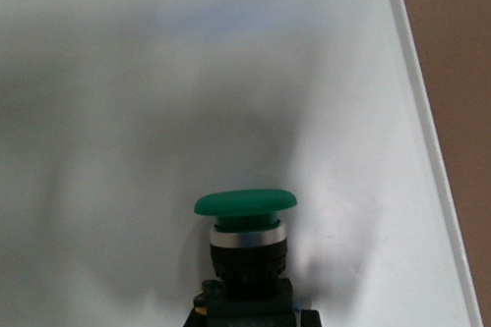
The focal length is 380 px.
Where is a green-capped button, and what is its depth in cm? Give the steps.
Location: (246, 209)
Edges: (200, 214), (292, 206)
Size in the image = sqrt((292 - 200)**2 + (214 - 206)**2) = 92 px
Real size ~ 3.5 cm
Distance = focal length * real size / size in the image = 380 * 3.5 / 92 = 14.5 cm
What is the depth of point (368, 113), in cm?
17.1
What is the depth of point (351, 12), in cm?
16.9
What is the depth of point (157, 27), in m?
0.164
